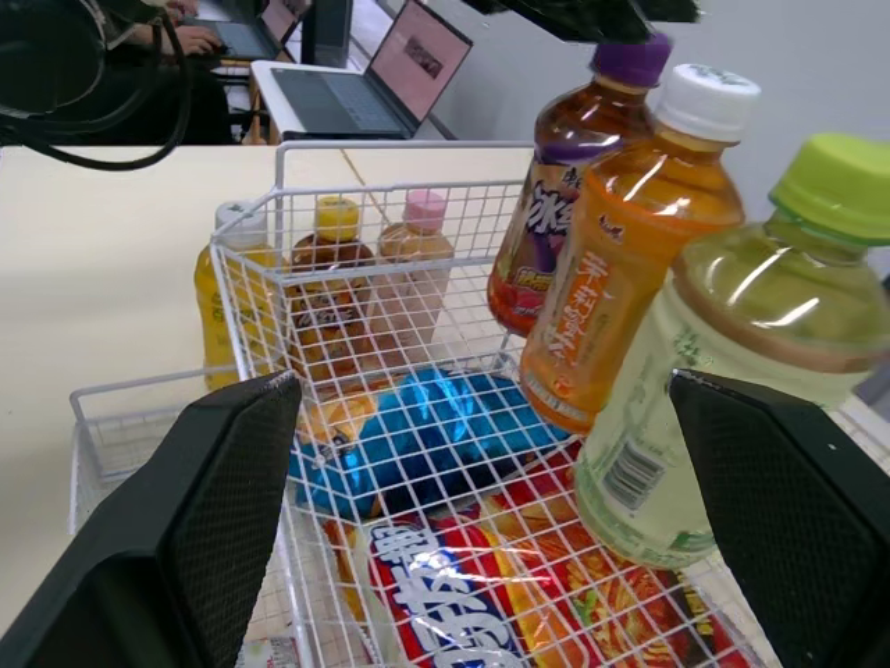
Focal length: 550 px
Where, left or right, would the purple cap located at <629, 63> be in a left-right mirrored copy of the picture? left
In a per-half count of items, which half's total, right or left, does the purple cap located at <629, 63> add to? right
If I drag the laptop located at <381, 103> straight toward the yellow cap located at <836, 184>, which way does it move in the image, right or left? right
Suppose a bug flipped the camera feed horizontally. Would the laptop located at <381, 103> then show up to the right or left of the yellow cap located at <836, 184>? right
Would the pink cap located at <424, 208> need a longer hook than the yellow cap located at <836, 184> to pull it in to the camera? yes
